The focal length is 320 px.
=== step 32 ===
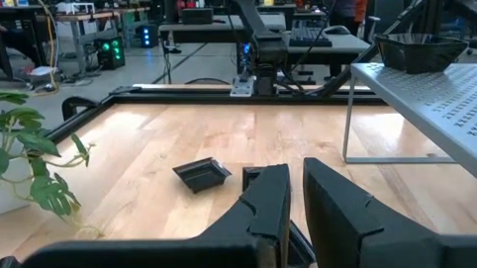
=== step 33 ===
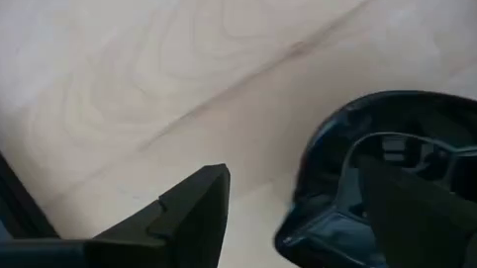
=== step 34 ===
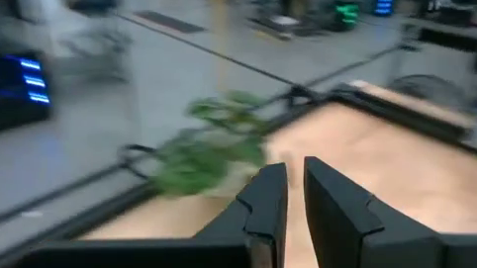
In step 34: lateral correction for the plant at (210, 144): left
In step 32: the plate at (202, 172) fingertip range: 14.3 inches
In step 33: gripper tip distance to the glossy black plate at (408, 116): 1.7 inches
